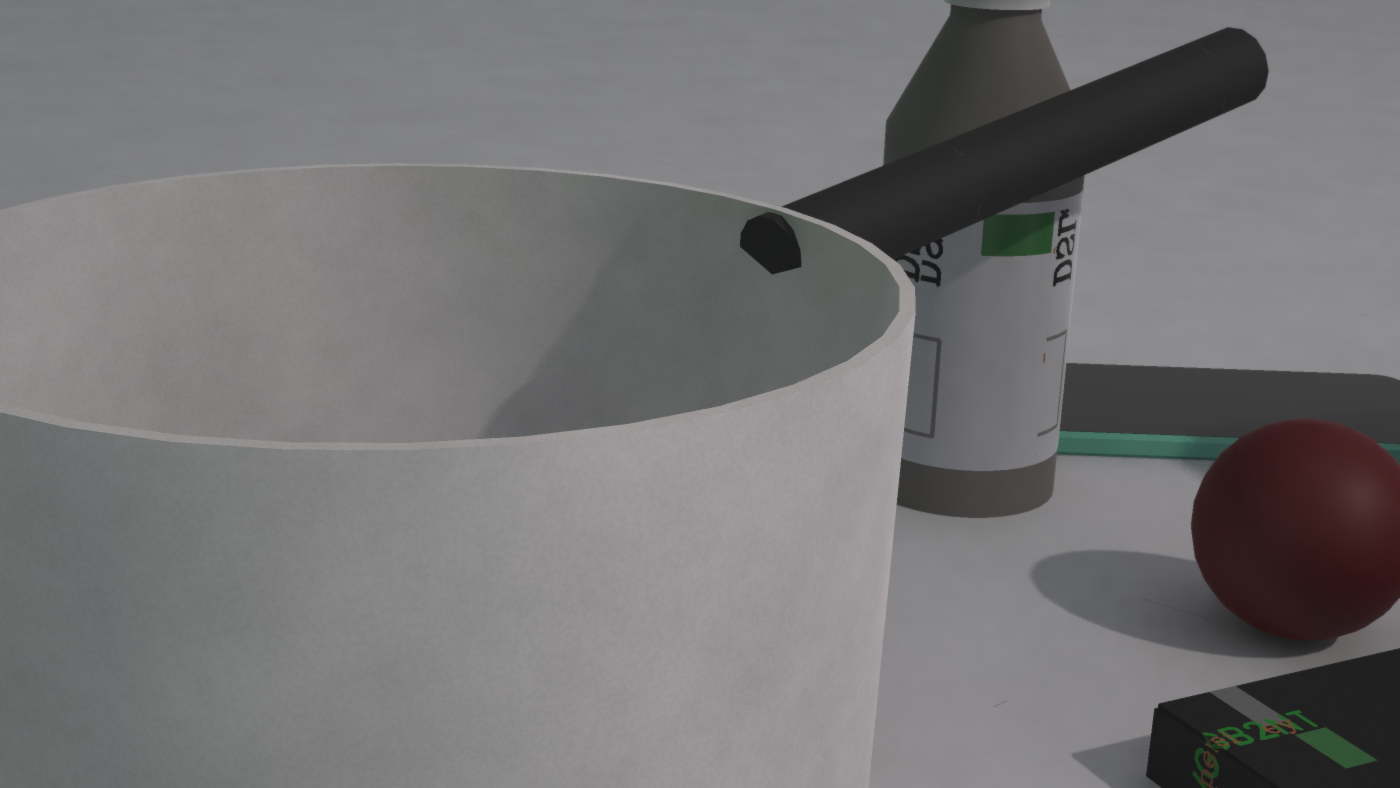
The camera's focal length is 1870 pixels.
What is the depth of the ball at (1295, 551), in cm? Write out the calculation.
Actual span ≈ 5.5 cm
Opposite edges: (1295, 419), (1295, 639)
Span in the image = 639 - 419 = 220 px
Depth = focal length × actual span / span in the image = 1870 × 5.5 / 220 = 46.8 cm
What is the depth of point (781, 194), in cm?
96.0
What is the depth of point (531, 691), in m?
0.29
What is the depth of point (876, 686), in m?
0.37
